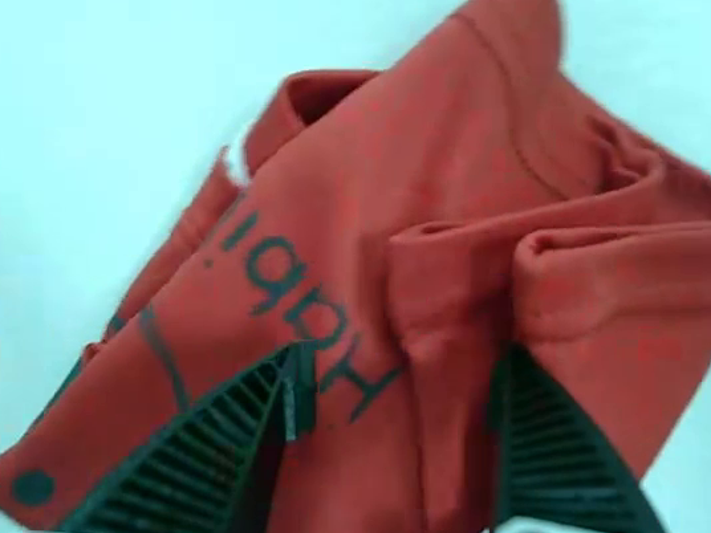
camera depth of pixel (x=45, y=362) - 7.2 inches.
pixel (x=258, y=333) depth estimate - 5.0 inches.
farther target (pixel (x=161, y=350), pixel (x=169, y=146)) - Pixel (x=169, y=146).
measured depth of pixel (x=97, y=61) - 6.6 inches.
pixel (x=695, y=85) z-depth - 6.0 inches.
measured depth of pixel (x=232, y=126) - 6.5 inches.
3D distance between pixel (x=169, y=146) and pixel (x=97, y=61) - 1.2 inches.
